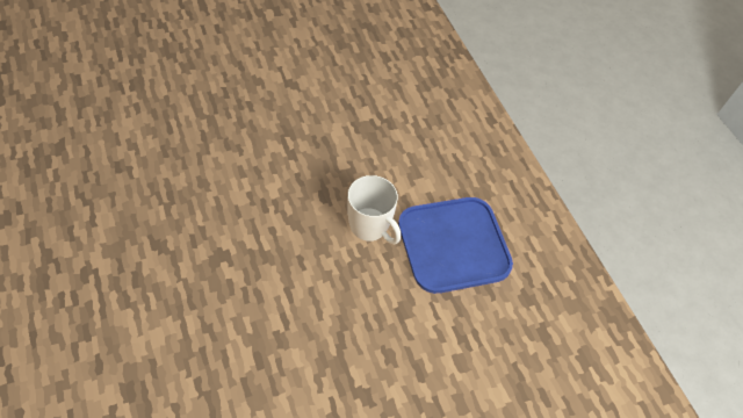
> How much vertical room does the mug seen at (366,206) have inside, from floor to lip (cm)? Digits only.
9.0
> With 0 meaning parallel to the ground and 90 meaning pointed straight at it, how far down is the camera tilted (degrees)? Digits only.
57
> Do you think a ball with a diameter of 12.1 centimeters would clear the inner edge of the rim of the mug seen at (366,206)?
nope
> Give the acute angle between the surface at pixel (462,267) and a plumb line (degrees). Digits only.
90
